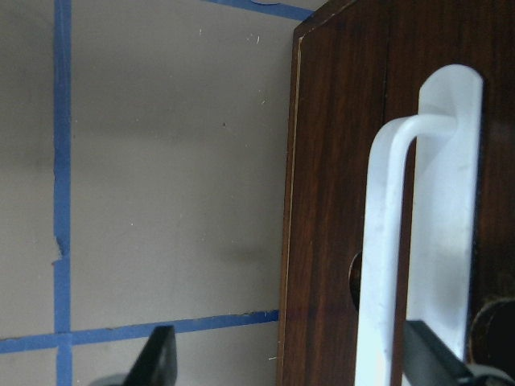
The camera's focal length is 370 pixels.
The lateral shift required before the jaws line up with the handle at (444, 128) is 2.3 inches right.
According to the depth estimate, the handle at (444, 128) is 5.5 inches from the camera.
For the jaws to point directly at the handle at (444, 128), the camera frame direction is up.
